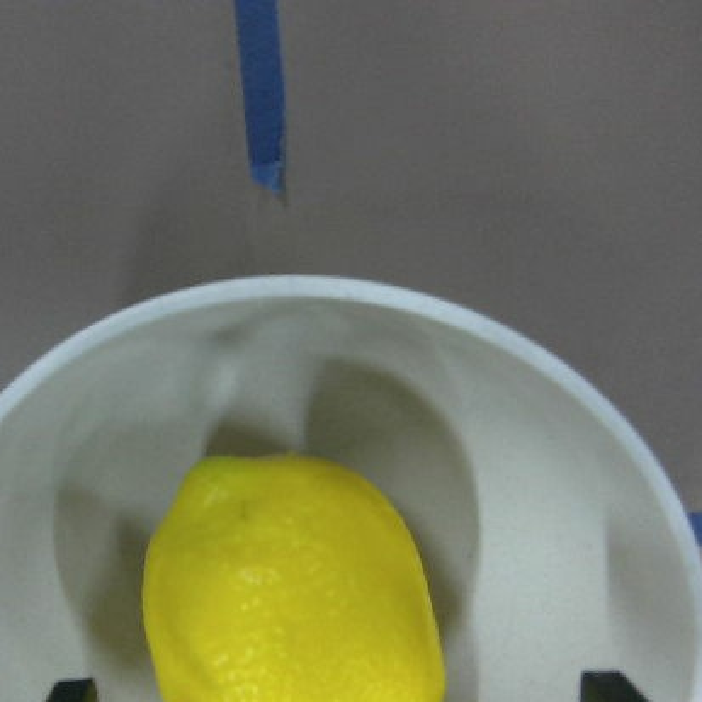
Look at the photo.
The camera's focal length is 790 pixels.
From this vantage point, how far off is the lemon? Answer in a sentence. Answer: The lemon has a depth from the camera of 16.1 centimeters.
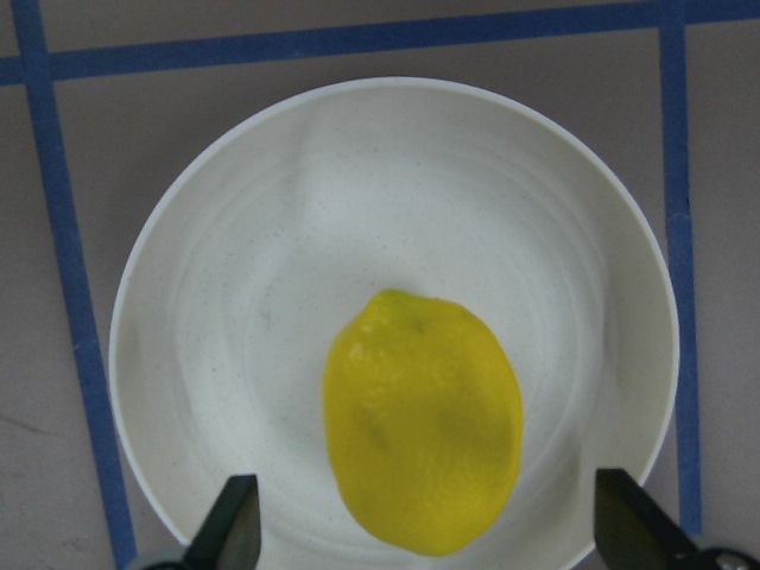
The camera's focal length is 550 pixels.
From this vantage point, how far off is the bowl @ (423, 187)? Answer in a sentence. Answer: The bowl has a depth from the camera of 20.4 centimeters.
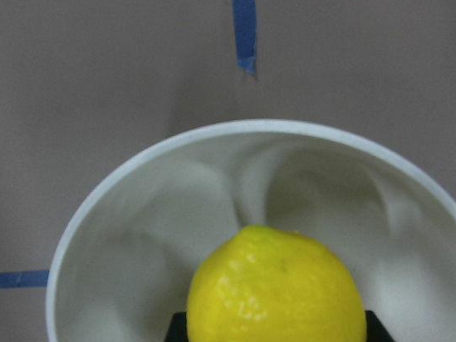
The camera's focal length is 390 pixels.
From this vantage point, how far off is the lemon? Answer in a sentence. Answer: The lemon has a depth from the camera of 12.7 centimeters.
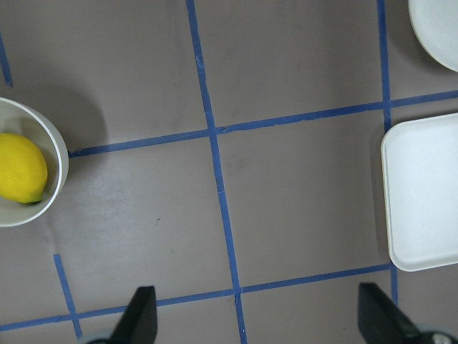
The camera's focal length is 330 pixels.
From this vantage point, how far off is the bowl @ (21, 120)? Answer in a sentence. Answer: The bowl @ (21, 120) has a depth from the camera of 43.4 centimeters.
